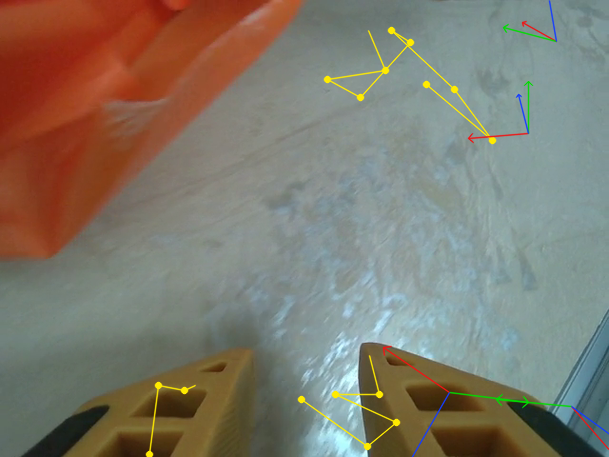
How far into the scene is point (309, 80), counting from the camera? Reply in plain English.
15.0 cm from the camera.
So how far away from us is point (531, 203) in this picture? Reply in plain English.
Somewhere near 17.8 cm.
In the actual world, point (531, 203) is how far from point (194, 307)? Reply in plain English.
Just about 16.2 cm.
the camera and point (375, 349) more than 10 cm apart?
No
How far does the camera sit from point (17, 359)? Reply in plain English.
Maybe 9.3 cm.
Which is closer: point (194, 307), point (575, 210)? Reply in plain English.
It's point (194, 307).
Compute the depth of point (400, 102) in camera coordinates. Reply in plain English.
Close to 16.4 cm.
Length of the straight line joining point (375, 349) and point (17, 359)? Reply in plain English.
My estimate is 9.0 cm.
